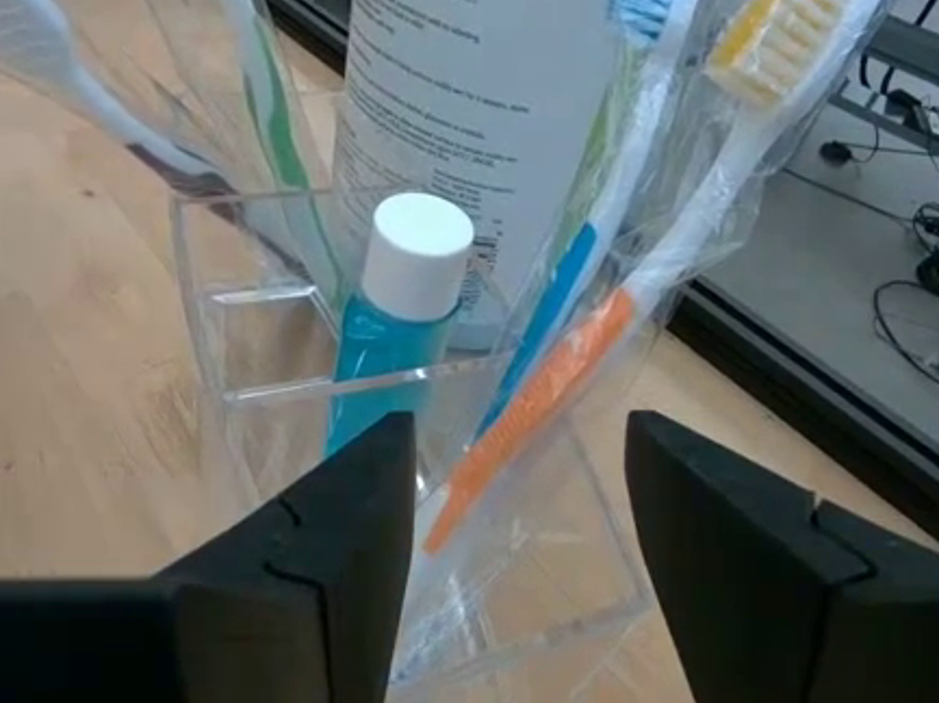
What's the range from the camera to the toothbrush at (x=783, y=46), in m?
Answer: 0.114 m
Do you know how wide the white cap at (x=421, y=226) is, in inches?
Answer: 0.8 in
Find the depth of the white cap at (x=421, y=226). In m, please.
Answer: 0.150 m
